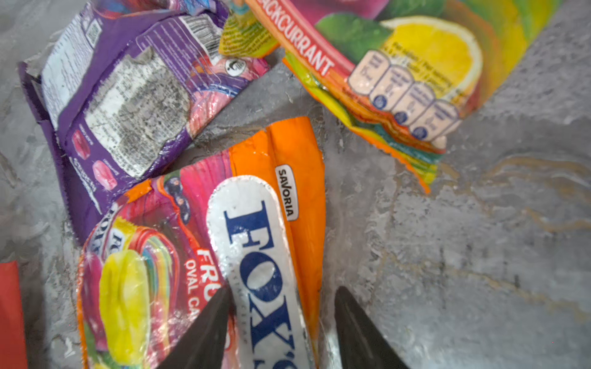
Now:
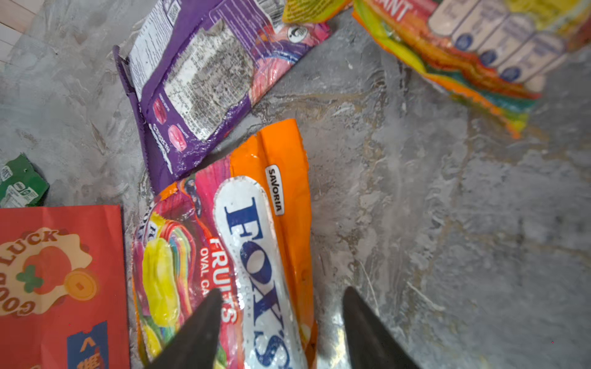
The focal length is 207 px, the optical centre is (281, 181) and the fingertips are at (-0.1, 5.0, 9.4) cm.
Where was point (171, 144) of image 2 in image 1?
[98, 182]
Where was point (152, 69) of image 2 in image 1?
[70, 95]
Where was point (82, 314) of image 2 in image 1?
out of view
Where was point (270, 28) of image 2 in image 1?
[206, 59]
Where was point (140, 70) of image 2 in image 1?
[54, 95]
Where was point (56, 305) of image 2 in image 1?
out of view
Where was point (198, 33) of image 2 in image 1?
[124, 60]
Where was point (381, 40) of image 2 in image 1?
[311, 89]
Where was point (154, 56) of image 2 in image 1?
[72, 79]
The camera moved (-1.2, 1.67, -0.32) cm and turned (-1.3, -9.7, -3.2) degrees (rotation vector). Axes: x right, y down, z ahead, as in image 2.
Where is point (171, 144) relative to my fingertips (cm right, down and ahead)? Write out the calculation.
In image 1: (98, 182)
Lens distortion: small, but non-square pixels can throw off triangulation
Estimated depth ≈ 15.1 cm
Right of the camera ≈ -7.9 cm
Down from the camera ≈ -2.5 cm
Offset = (right, down, depth) − fingertips = (-7.9, -2.5, 15.1) − (-0.1, 5.0, 9.4) = (-7.8, -7.5, 5.7) cm
Is that point where the fingertips would close? no
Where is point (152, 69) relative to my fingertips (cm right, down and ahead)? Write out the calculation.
In image 1: (70, 95)
Lens distortion: small, but non-square pixels can throw off triangulation
Estimated depth ≈ 15.7 cm
Right of the camera ≈ -9.7 cm
Down from the camera ≈ -8.0 cm
Offset = (right, down, depth) − fingertips = (-9.7, -8.0, 15.7) − (-0.1, 5.0, 9.4) = (-9.6, -13.0, 6.3) cm
Is that point where the fingertips would close? no
